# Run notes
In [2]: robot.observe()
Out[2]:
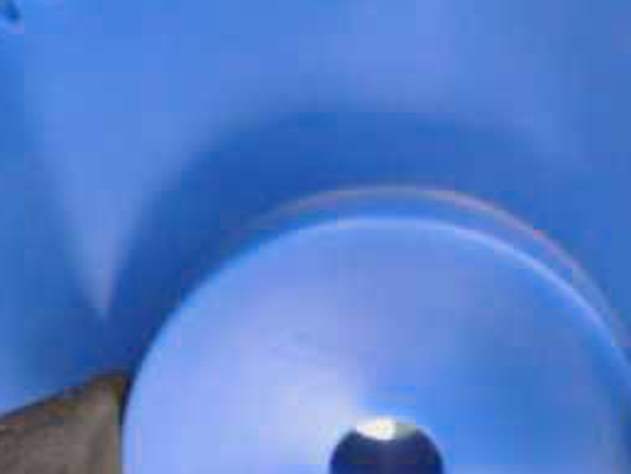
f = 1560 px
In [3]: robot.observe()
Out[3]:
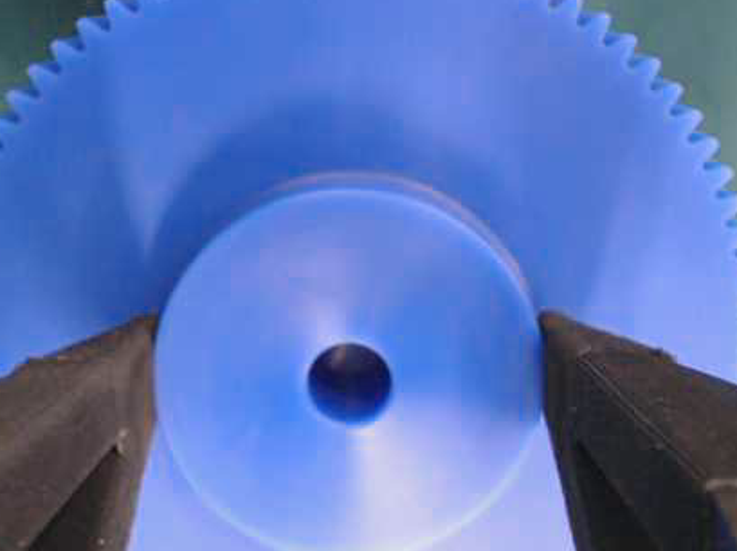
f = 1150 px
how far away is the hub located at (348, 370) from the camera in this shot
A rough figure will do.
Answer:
17 cm
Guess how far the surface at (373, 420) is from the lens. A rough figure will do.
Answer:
16 cm
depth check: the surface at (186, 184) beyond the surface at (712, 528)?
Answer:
yes
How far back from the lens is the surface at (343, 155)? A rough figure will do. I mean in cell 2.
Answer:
17 cm
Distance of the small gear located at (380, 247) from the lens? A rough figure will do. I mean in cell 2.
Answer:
15 cm
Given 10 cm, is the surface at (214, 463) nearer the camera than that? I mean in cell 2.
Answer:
no
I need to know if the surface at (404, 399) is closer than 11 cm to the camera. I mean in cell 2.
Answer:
no
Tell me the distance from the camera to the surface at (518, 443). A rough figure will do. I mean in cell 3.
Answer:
16 cm
